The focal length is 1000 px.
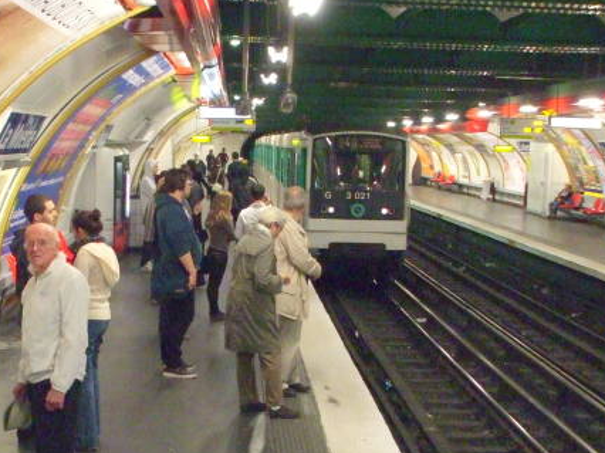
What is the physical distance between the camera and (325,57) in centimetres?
1871

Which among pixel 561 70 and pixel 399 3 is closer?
pixel 399 3

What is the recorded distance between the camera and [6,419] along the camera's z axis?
5006 mm

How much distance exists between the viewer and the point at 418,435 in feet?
29.3

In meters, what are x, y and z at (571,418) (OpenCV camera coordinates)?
(2.62, 1.88, 9.91)

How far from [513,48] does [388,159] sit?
2524mm

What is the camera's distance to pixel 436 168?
158 feet

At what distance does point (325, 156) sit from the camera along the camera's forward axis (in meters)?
16.4

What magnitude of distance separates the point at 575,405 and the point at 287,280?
454 centimetres

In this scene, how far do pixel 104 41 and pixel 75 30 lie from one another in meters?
1.82

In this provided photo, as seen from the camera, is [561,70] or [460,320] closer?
[460,320]

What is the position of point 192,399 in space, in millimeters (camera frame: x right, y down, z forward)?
(-809, 1275, 7257)

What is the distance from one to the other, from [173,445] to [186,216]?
1942 millimetres

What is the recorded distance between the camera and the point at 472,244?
25284 millimetres

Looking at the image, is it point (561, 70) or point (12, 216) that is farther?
point (561, 70)

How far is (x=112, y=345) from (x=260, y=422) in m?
2.74

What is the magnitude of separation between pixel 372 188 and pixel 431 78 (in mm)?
6432

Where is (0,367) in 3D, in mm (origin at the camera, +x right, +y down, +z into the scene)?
(-2481, 1152, 7992)

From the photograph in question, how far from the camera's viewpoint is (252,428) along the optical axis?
659 cm

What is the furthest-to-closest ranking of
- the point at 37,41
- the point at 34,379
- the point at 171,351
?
the point at 171,351
the point at 37,41
the point at 34,379

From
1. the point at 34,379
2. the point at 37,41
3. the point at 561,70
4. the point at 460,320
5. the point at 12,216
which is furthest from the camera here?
the point at 561,70

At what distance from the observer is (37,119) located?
9304mm

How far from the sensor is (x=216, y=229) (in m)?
10.2
